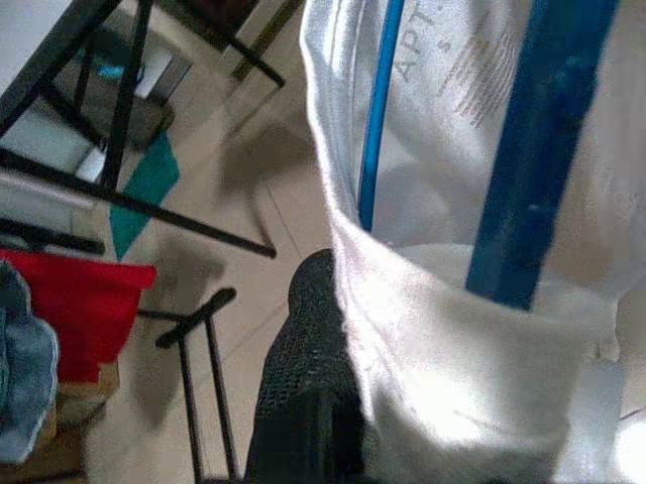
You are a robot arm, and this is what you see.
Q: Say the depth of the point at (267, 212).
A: 115.4 cm.
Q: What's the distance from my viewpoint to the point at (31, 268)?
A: 80.7 cm.
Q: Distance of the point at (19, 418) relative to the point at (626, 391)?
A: 106.3 cm.
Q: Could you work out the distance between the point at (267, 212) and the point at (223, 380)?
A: 47.8 cm.
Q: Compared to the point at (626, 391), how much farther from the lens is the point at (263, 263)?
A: 50.2 cm.
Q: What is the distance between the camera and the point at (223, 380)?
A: 110.8 cm.
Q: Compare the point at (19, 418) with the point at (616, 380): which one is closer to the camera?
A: The point at (616, 380).
